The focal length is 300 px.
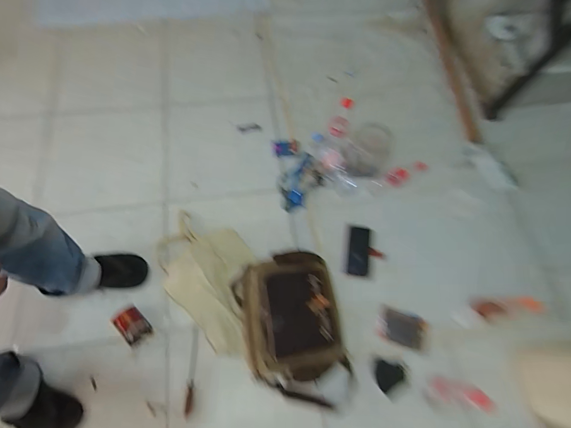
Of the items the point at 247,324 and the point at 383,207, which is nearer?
the point at 247,324

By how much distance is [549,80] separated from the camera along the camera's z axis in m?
1.057

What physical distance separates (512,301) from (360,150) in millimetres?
606

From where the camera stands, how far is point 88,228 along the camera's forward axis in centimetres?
91.5

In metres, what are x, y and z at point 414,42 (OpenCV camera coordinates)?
(0.523, -0.695, 1.234)

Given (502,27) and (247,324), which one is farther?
(502,27)

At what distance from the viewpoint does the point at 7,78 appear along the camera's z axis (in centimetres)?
113.0

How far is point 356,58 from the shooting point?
1.246 metres

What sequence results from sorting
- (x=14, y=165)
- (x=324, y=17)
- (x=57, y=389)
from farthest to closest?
(x=324, y=17)
(x=14, y=165)
(x=57, y=389)

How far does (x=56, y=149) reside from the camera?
114.7 cm

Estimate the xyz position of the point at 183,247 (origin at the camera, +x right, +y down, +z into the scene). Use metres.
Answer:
(-0.307, 0.099, 0.916)

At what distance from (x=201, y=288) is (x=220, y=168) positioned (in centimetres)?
50.1

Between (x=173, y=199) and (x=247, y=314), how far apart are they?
18.52 inches

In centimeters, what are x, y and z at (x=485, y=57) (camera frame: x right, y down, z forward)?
(72.9, -57.1, 111.1)

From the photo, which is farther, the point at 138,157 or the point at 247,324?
the point at 138,157

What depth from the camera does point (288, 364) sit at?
0.756 meters

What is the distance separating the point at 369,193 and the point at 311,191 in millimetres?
192

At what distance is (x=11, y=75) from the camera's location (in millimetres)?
1139

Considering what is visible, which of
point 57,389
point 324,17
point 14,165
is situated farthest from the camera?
point 324,17

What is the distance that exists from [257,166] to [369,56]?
0.634 metres

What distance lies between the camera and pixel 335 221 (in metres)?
0.985

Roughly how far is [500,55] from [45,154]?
169.2 centimetres

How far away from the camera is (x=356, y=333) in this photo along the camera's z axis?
0.894 metres
